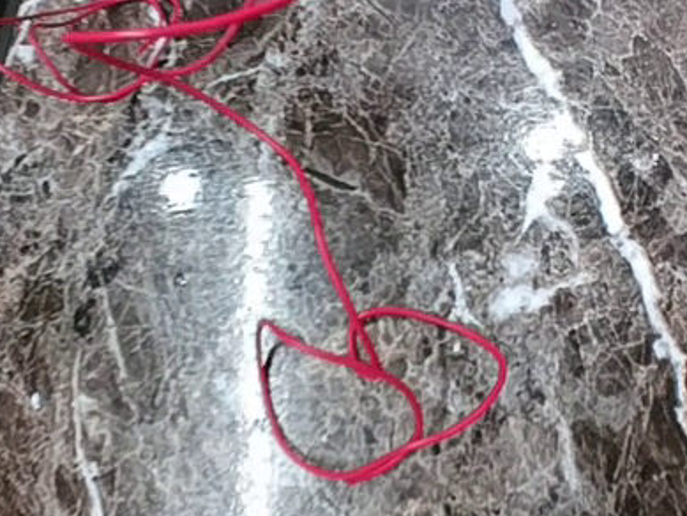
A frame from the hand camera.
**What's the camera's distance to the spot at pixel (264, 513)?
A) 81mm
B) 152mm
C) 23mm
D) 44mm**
B)

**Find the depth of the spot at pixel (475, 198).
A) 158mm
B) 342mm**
A)

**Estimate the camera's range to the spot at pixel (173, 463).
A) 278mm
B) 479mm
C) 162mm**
C)

